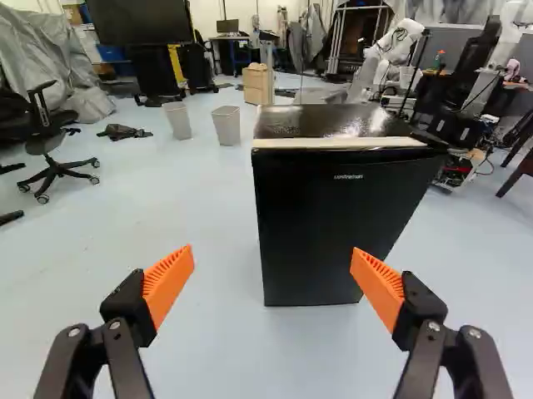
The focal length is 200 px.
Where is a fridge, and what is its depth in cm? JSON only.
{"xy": [333, 225], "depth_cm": 60.8}
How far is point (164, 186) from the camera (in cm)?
174.2
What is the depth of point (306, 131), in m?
0.554
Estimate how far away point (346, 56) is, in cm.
472.8
